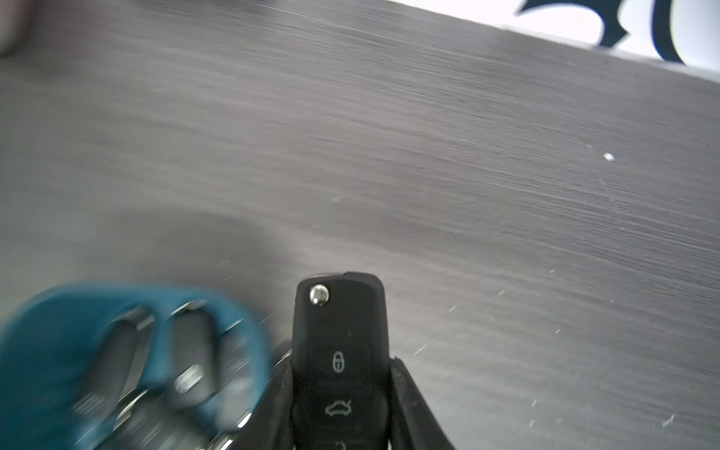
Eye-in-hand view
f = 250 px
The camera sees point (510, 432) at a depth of 19.7 cm.
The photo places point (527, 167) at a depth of 24.3 cm.
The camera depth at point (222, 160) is 24.1 cm.
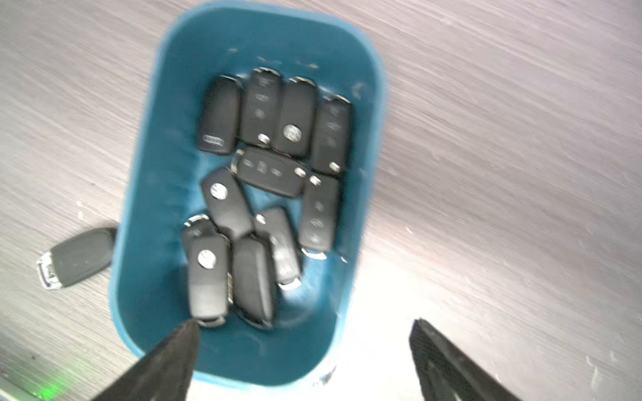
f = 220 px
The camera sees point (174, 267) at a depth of 19.2 cm.
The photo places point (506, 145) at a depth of 21.0 cm.
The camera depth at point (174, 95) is 16.6 cm.
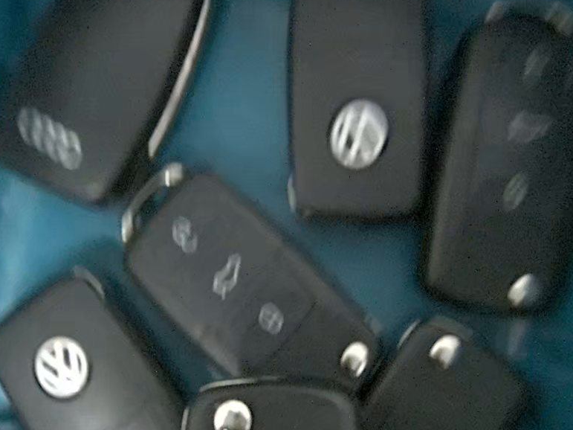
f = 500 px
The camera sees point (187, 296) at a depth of 11.0 cm.
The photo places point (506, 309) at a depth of 11.0 cm.
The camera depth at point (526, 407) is 11.0 cm.
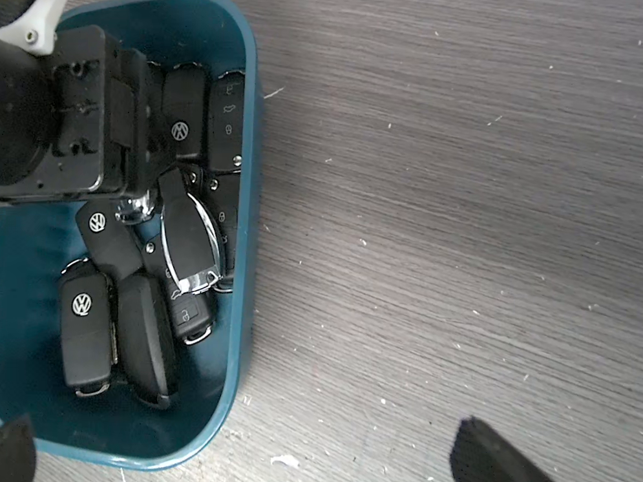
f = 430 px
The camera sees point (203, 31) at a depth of 26.7 cm.
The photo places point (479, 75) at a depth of 27.1 cm.
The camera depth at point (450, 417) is 25.5 cm.
